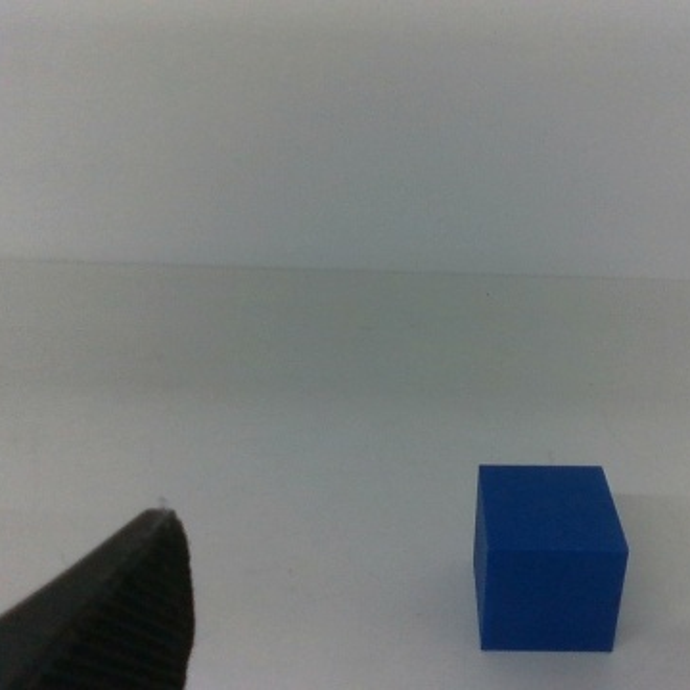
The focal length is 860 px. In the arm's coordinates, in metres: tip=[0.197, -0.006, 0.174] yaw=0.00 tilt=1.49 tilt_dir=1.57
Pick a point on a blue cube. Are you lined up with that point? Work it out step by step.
Blue cube: pixel (549, 556)
Spot straight below the gripper: below the image
Offset right in the image ≈ 0.044 m
Offset up in the image ≈ 0.151 m
Image right, in the arm's axes = (cos(yaw), sin(yaw)) = (cos(0.00), sin(0.00)) = (1.000, 0.000)
Image up, in the arm's axes = (-sin(yaw), cos(yaw)) = (0.000, 1.000)
Move = offset right · image right + offset up · image up = 0.044 · (1.000, 0.000) + 0.151 · (0.000, 1.000) = (0.044, 0.151) m
Target = tip + move = (0.197, -0.006) + (0.044, 0.151) = (0.241, 0.145) m
Distance to move = √(0.044² + 0.151²) = 0.157 m
Lined up (within 0.02 m)? 0.157 ≥ 0.02, so no
